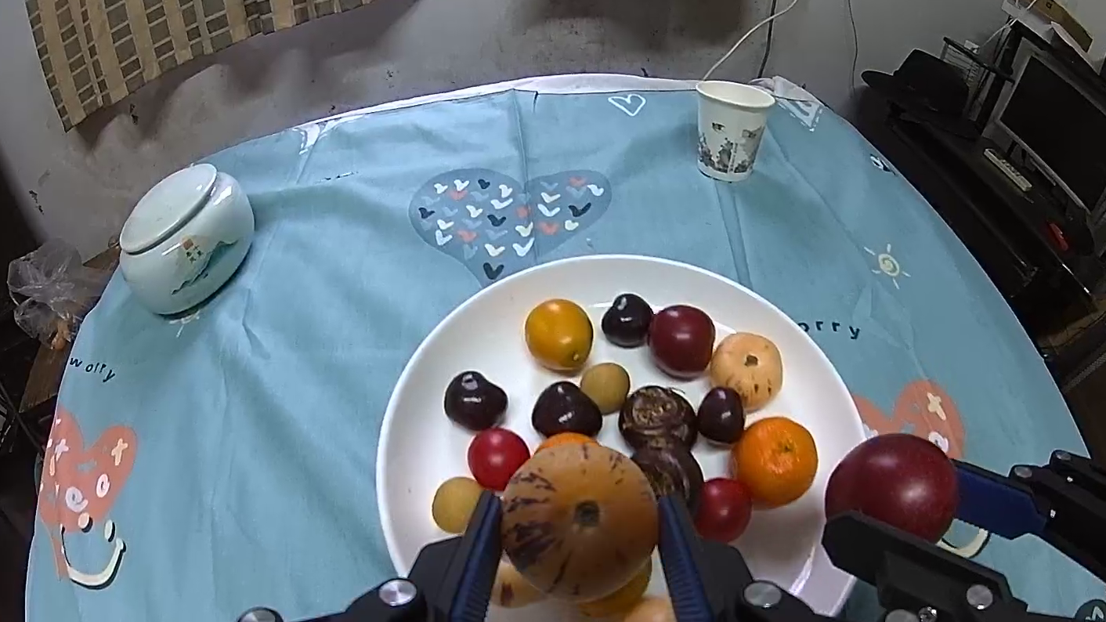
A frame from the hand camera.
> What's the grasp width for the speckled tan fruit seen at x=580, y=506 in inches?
1.5 in
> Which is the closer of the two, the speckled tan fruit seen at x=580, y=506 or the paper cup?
the speckled tan fruit
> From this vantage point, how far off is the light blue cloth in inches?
10.3 in
